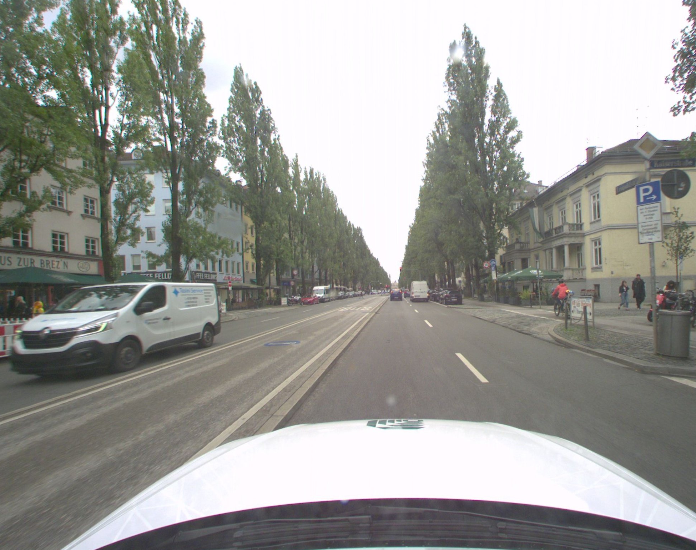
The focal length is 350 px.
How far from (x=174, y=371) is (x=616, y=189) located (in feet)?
32.6

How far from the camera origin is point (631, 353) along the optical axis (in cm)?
629

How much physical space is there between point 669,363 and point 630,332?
14.8 feet

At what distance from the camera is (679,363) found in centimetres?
547

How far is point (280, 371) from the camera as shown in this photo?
6386 millimetres

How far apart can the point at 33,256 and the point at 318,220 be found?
43.5m

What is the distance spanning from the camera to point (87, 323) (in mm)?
7820

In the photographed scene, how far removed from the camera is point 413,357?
7463 mm

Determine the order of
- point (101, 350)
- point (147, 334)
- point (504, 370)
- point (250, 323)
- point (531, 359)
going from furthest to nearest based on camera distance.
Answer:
point (250, 323) > point (147, 334) > point (101, 350) > point (531, 359) > point (504, 370)

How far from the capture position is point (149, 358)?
850 cm

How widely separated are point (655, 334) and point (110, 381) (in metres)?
10.5

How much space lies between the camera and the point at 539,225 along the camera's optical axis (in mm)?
29609

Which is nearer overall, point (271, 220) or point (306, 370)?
point (306, 370)

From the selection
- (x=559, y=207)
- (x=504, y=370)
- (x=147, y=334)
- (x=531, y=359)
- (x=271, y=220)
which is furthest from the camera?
(x=271, y=220)

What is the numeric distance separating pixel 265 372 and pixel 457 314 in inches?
602

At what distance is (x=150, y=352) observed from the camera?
857 cm

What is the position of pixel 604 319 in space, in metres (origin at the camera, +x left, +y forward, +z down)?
(-10.53, 12.96, 1.78)

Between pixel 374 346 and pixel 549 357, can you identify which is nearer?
pixel 549 357

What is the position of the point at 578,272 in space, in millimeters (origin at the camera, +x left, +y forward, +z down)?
(-19505, 27067, -230)

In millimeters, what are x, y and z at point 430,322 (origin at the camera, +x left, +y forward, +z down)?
(-3757, 15199, 2138)

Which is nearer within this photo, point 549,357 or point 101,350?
point 549,357

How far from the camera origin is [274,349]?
348 inches

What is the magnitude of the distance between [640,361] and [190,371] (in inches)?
330
